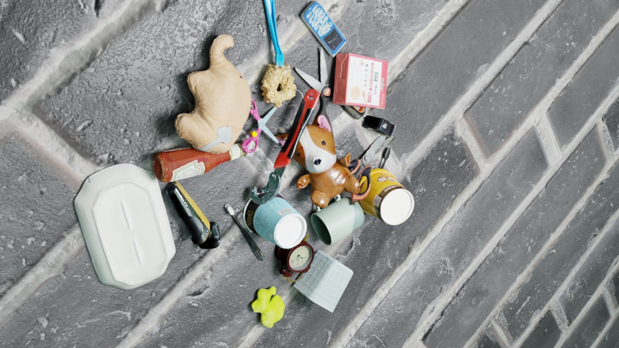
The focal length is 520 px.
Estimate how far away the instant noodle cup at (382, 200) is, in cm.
126.3
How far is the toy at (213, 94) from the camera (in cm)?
100.2
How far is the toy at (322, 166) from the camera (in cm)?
114.4
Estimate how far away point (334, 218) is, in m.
1.197
